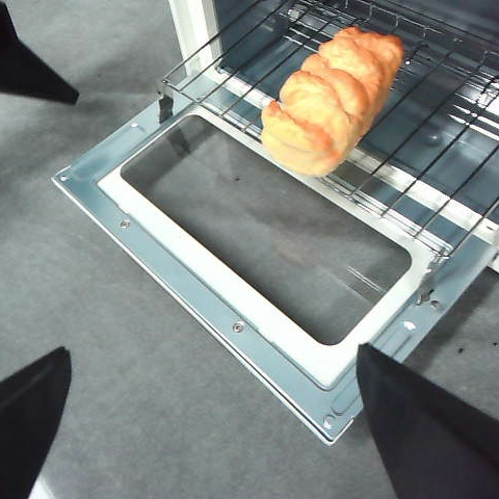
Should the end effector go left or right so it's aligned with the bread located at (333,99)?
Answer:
right
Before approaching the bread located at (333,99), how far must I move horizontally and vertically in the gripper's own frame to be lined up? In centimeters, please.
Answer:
7.0 centimeters to the right and 5.4 centimeters up
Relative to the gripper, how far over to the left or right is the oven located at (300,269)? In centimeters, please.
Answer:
6.6 centimeters to the right
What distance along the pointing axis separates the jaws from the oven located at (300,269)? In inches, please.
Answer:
8.7 inches
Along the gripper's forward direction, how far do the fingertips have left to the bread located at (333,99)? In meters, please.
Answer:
0.184 meters
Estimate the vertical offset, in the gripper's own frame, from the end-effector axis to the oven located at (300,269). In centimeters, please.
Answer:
7.2 centimeters down
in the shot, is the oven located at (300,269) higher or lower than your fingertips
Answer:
higher
